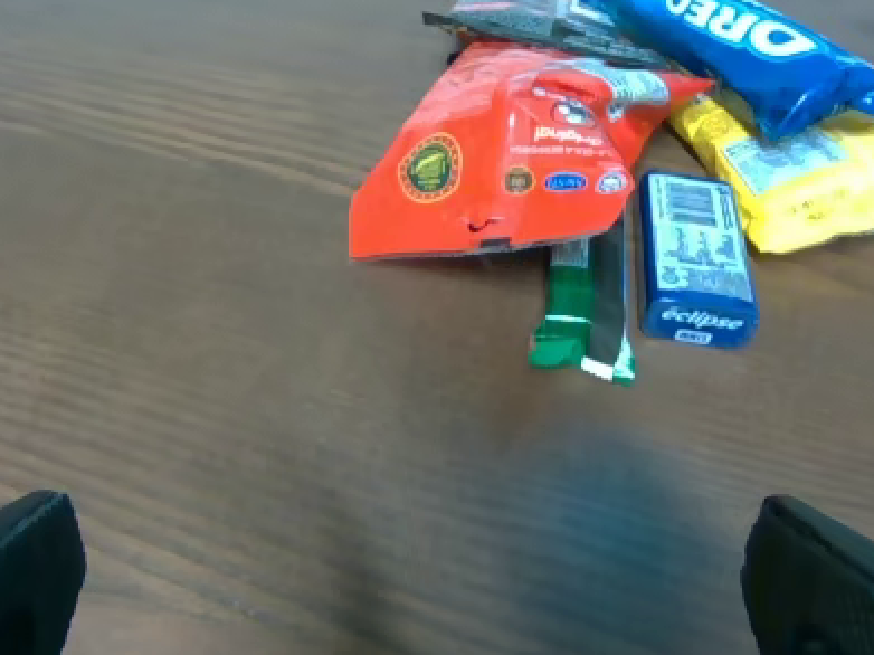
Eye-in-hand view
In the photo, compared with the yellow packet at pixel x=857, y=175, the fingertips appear lower.
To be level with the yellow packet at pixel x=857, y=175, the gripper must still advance 22 centimetres.
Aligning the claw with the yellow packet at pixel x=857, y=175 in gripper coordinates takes 19 centimetres right and 2 centimetres down.
